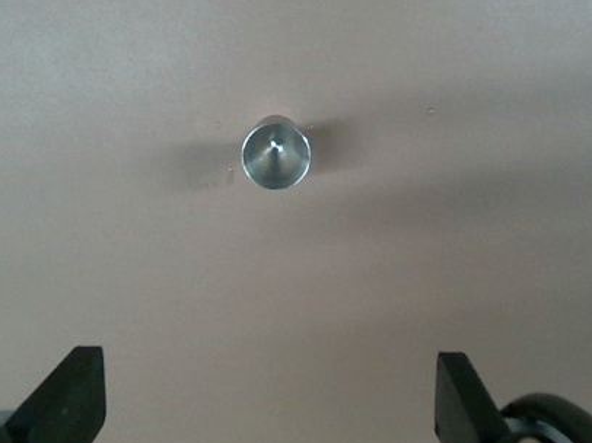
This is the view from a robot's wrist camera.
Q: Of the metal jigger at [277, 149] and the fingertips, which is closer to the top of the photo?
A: the metal jigger at [277, 149]
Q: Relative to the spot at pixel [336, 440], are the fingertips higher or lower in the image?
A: higher
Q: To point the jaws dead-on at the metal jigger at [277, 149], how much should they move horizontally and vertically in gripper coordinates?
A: left by 1.0 cm and up by 5.3 cm
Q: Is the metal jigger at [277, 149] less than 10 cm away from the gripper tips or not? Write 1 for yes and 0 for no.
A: 0
